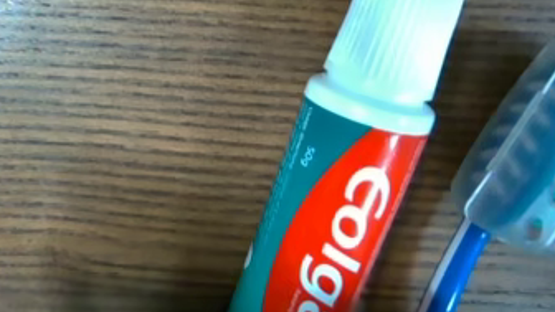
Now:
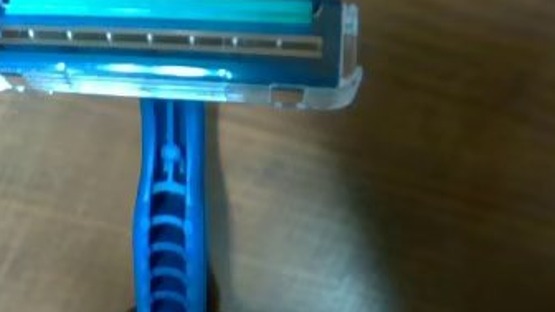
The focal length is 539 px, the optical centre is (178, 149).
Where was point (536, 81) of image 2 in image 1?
out of view
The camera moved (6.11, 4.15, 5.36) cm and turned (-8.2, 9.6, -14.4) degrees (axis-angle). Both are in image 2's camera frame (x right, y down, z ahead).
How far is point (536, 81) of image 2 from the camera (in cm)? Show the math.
Match in image 1: out of view, so can't triangulate
Estimated depth ≈ 8.0 cm
